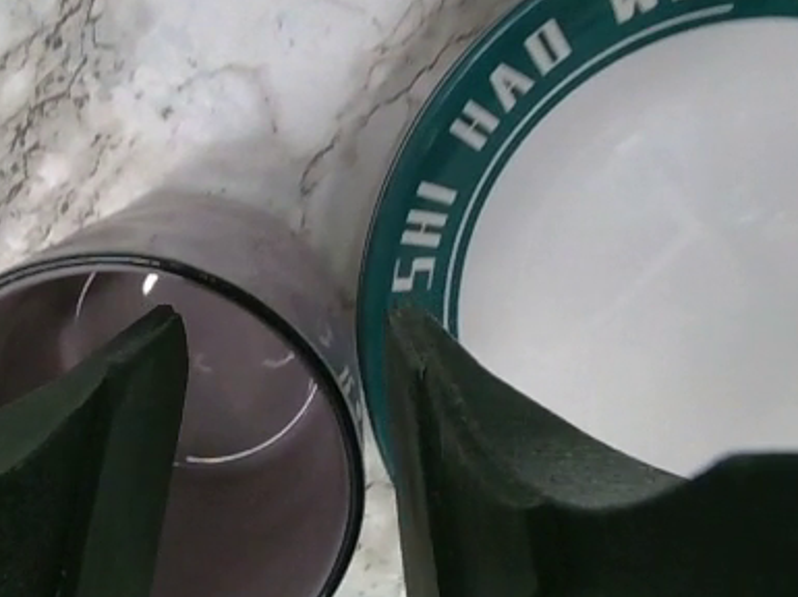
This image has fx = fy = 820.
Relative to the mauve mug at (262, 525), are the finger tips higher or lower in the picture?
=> higher
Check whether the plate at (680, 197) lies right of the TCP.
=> yes
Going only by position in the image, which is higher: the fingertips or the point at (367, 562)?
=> the fingertips
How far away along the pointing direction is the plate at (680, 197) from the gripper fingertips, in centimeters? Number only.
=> 5.5
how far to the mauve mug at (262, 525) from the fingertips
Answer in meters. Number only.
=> 0.067
